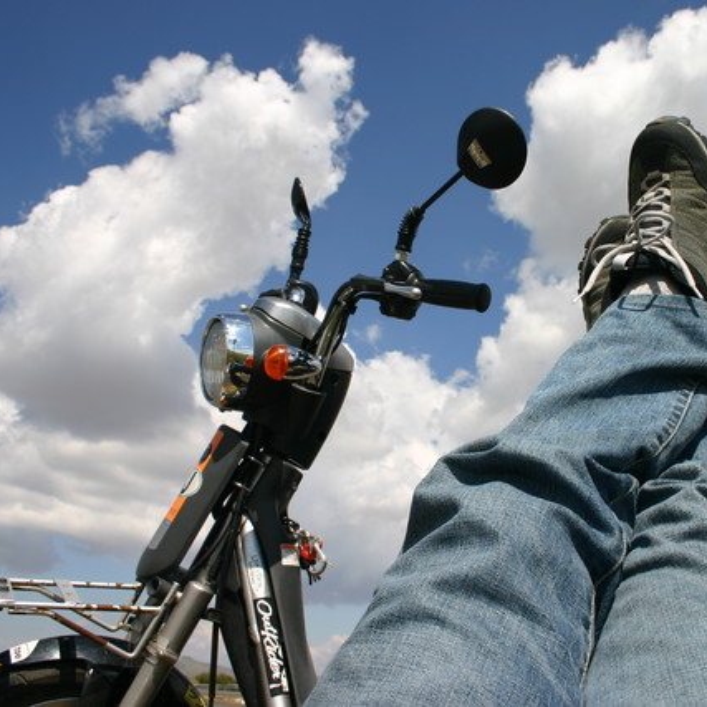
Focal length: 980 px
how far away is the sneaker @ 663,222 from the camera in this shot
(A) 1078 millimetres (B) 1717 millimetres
(A) 1078 millimetres
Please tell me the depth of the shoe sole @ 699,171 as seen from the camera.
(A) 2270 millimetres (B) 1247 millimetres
(B) 1247 millimetres
